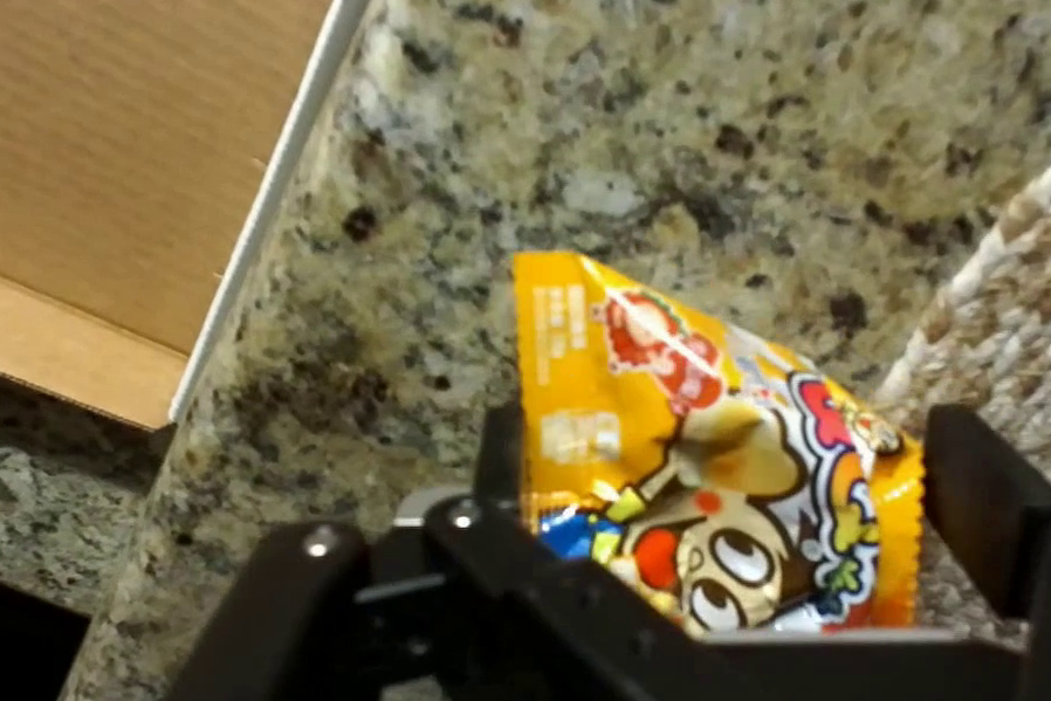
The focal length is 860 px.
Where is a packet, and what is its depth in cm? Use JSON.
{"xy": [718, 474], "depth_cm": 14.8}
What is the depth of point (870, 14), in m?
0.153
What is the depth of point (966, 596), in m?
0.211
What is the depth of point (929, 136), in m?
0.162
